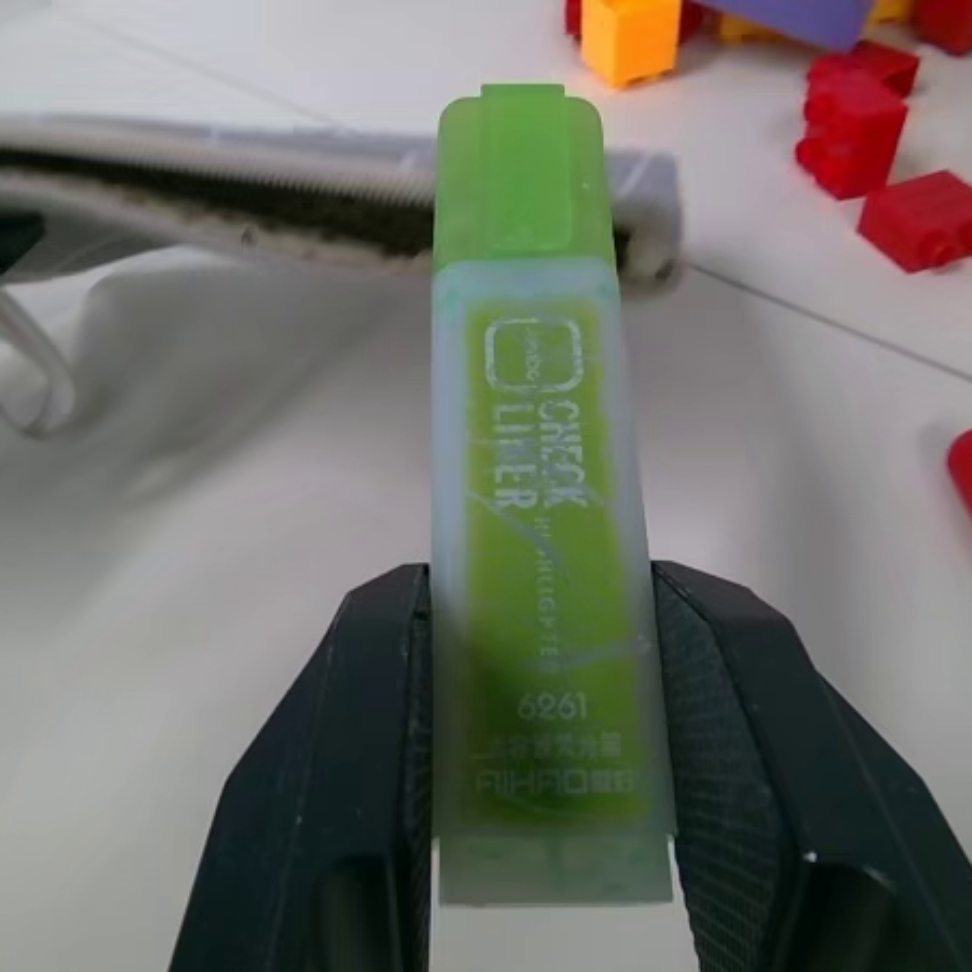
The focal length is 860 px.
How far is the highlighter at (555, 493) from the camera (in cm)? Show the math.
Physical span: about 2.2 cm
Opposite edges: (435, 495), (642, 493)
Span in the image = sqrt((642 - 435)^2 + (495 - 493)^2) = 207 px
Distance = focal length * physical span / span in the image = 860 * 2.2 / 207 = 9.1 cm
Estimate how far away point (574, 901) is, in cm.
8.0
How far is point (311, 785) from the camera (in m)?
0.06
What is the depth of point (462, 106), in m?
0.12
